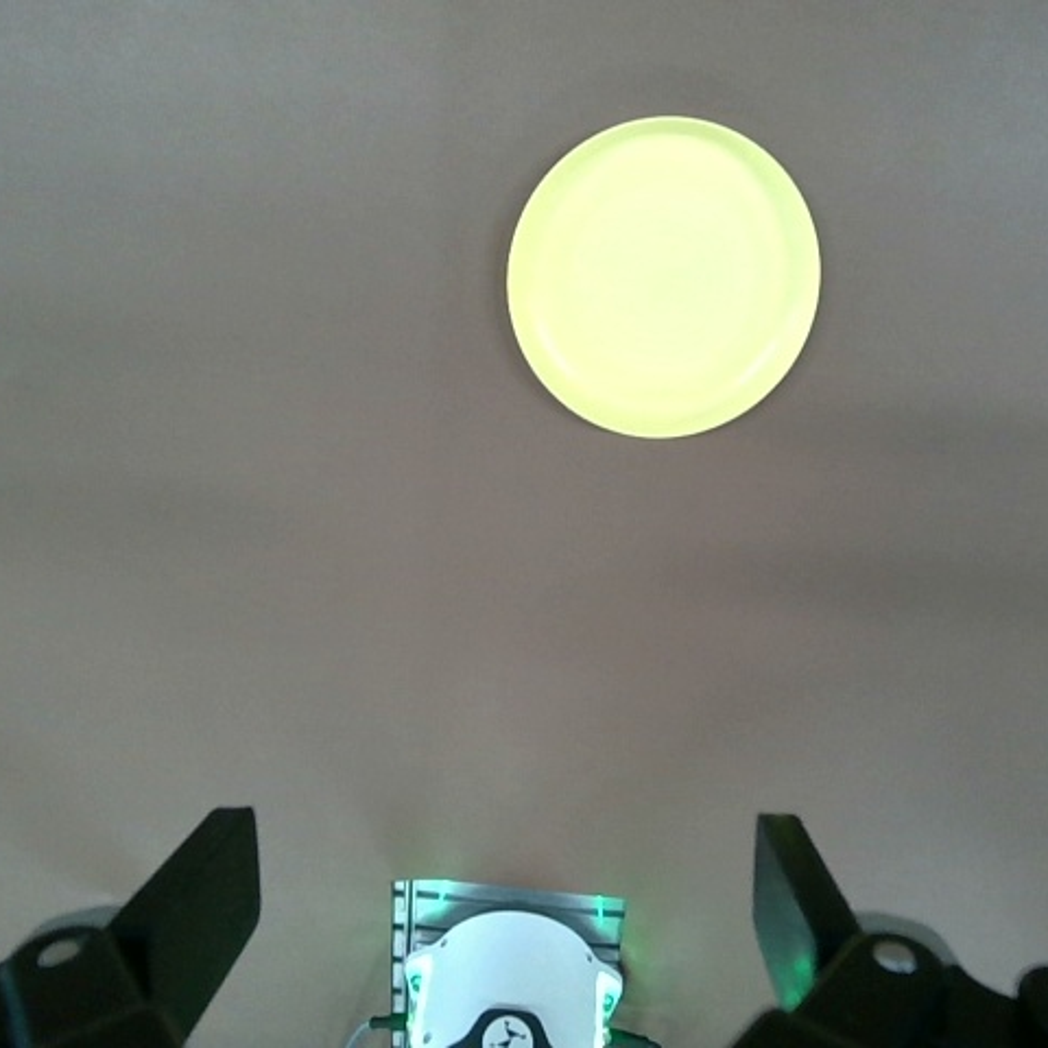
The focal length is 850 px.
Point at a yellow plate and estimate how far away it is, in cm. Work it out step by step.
Location: (664, 245)
Edge pixels: (663, 118), (663, 435)
Size in pixels = 435 − 118 = 317 px
True size ≈ 18.5 cm
Depth = focal length × true size ÷ size in pixels = 850 × 18.5 ÷ 317 = 49.6 cm
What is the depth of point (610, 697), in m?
0.629
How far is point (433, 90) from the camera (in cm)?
47.8
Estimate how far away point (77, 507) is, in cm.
58.2
